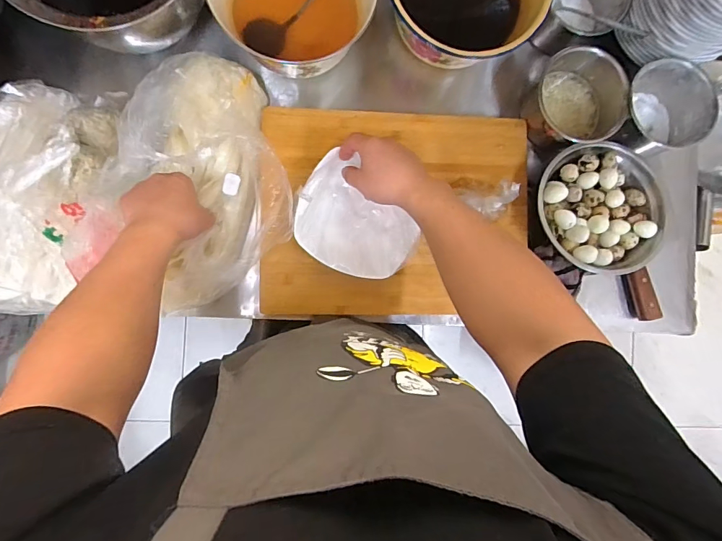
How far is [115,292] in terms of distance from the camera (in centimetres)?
36.0

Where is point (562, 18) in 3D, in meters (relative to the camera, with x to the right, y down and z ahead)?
(0.296, -0.370, 0.591)

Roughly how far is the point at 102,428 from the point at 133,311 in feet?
0.326

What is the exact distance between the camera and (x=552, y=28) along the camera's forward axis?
600mm

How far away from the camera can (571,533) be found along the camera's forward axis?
7.21 inches

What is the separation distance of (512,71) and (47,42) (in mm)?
735

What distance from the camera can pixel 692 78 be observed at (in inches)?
22.86

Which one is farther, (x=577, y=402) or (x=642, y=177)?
(x=642, y=177)

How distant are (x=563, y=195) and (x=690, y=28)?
0.248 m

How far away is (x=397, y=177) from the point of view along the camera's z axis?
432mm

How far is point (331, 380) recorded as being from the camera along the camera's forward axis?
31.0 cm

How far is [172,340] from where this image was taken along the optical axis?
1.301 metres

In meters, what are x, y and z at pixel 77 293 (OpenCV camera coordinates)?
(-0.254, 0.021, 0.361)

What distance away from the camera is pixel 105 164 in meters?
0.512

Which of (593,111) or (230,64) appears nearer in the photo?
(230,64)

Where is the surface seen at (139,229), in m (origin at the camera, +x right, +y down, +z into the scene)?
(-0.225, -0.042, 0.410)

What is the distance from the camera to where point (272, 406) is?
277 mm

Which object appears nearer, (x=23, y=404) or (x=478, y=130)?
(x=23, y=404)

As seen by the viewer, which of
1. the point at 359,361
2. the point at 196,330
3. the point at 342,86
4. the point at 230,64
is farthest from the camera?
the point at 196,330

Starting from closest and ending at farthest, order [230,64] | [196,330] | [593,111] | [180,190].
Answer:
[180,190]
[230,64]
[593,111]
[196,330]

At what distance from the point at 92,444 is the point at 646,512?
1.196ft

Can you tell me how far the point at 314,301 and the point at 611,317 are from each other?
0.468 meters

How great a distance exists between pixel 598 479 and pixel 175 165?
576mm
